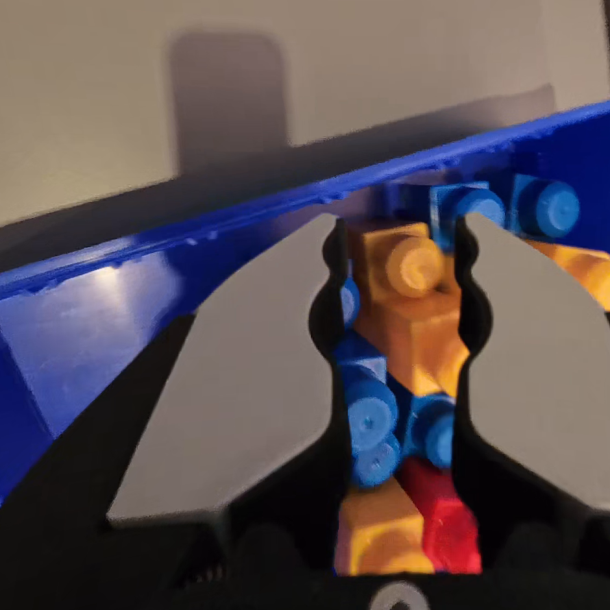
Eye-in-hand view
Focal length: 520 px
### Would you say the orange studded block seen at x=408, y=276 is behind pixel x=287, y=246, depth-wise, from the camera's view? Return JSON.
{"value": true}

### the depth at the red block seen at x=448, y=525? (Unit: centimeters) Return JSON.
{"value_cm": 22.1}

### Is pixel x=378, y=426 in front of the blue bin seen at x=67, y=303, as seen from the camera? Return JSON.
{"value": true}

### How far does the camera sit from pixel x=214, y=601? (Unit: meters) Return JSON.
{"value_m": 0.057}

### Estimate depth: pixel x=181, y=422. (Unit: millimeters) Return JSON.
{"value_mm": 82}

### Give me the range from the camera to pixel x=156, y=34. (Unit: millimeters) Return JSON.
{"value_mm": 228}

